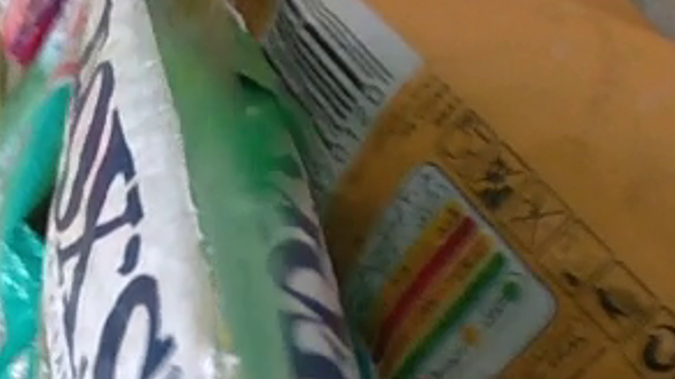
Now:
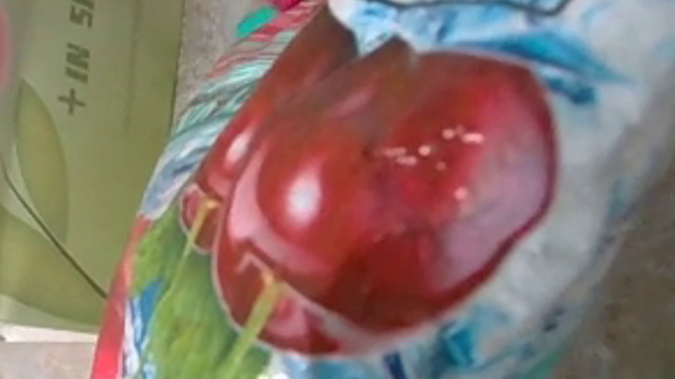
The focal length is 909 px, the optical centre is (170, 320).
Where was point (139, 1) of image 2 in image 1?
out of view
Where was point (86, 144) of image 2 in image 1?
out of view
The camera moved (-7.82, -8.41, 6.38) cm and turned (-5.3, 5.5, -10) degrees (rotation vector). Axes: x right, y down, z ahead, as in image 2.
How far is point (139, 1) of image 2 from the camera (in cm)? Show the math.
Match in image 1: out of view, so can't triangulate
Estimated depth ≈ 28.0 cm
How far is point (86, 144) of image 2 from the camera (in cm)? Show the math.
Match in image 1: out of view, so can't triangulate
Estimated depth ≈ 26.6 cm
